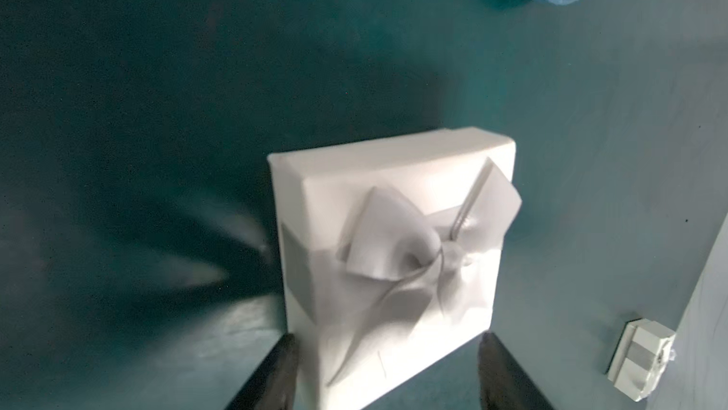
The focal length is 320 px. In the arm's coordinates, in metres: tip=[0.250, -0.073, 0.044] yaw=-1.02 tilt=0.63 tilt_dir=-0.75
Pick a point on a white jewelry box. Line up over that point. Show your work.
White jewelry box: pixel (380, 215)
Spot straight below the gripper: (382, 349)
Error right in the image ~ 0.001 m
Error up in the image ~ 0.040 m
Image right, in the arm's axes = (cos(yaw), sin(yaw)) = (cos(-1.02), sin(-1.02)) = (0.523, -0.852)
Image up, in the arm's axes = (-sin(yaw), cos(yaw)) = (0.852, 0.523)
Move = error right * image right + error up * image up = 0.001 * (0.523, -0.852) + 0.040 * (0.852, 0.523) = (0.035, 0.020) m
New position = tip + move = (0.250, -0.073) + (0.035, 0.020) = (0.285, -0.053) m
Length of the move = sqrt(0.035**2 + 0.020**2) = 0.040 m
Lined up before moving (within 0.02 m)? 0.040 >= 0.02, so no
